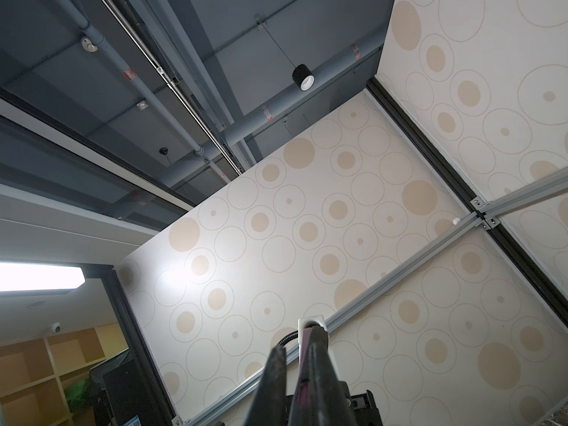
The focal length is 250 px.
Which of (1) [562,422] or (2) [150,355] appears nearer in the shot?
(1) [562,422]

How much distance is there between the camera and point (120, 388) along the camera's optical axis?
83.0 centimetres

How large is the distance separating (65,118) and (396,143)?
283.3 cm

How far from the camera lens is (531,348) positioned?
62.1cm

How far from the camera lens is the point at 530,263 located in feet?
2.109

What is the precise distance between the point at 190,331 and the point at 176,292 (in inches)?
4.61

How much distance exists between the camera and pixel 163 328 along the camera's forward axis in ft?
2.557

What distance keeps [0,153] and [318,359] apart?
2748 millimetres

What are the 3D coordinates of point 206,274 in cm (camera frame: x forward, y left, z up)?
(79.9, 23.5, -17.9)

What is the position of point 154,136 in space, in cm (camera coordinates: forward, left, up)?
(305.4, 148.5, 83.7)

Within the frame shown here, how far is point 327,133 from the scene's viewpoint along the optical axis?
85.1 centimetres

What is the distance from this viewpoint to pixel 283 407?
6.7 centimetres

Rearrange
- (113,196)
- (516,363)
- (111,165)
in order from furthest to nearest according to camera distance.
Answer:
(113,196) → (111,165) → (516,363)

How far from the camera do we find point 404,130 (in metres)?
0.799

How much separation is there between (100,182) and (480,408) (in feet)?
9.972

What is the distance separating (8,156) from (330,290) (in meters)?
2.523

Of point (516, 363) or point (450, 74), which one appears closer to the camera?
point (450, 74)

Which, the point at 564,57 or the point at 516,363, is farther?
the point at 516,363

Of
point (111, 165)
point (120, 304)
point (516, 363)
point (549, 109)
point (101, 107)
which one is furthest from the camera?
point (101, 107)

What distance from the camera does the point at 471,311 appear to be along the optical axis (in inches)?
26.11

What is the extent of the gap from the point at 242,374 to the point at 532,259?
850 mm

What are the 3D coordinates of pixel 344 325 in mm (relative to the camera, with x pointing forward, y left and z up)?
(706, -174, -299)

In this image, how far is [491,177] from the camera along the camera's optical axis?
2.065ft
